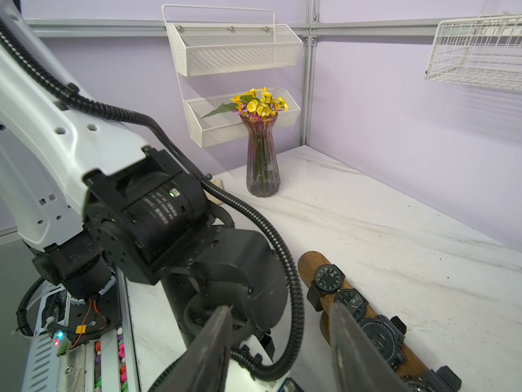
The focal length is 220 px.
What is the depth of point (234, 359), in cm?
20.9
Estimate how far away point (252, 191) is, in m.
0.645
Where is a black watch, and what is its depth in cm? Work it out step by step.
Pixel: (328, 274)
Endpoints: (309, 302), (337, 267)
Size in pixels = sqrt((337 - 309)^2 + (302 - 267)^2) = 45 px
Actual size ≈ 6.4 cm
Depth = focal length * actual size / size in pixels = 220 * 6.4 / 45 = 31.3 cm
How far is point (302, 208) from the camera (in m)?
0.602
